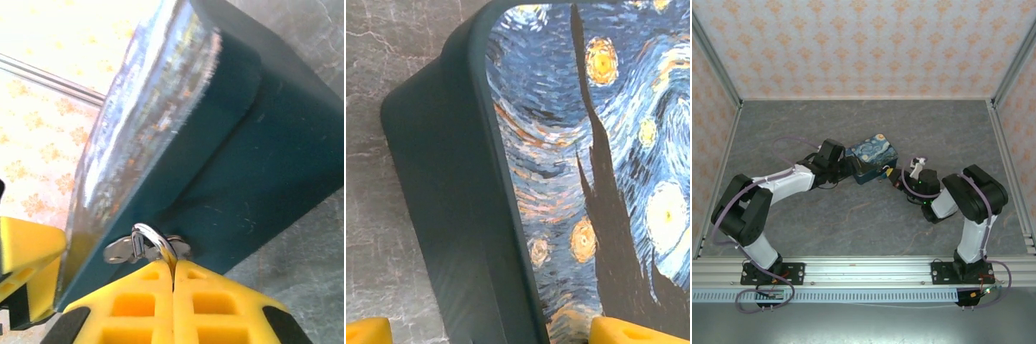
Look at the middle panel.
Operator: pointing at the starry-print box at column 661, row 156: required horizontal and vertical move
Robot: Right 54mm; up 41mm
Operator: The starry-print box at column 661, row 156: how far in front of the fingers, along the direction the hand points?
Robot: About 33mm
